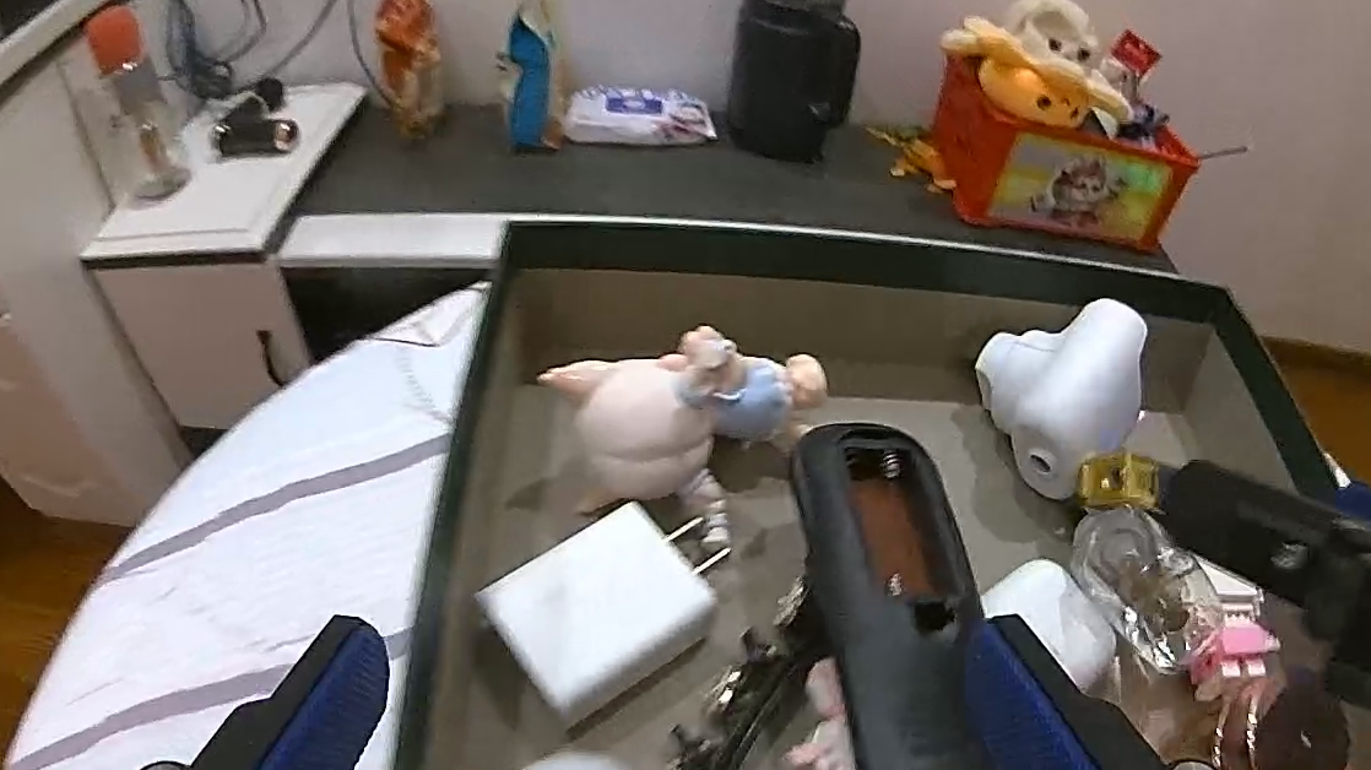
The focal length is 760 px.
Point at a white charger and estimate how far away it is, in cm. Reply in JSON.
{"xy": [610, 603], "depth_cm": 18.4}
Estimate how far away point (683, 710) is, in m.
0.188
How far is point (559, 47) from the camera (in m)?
0.902
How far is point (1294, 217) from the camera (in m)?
1.085
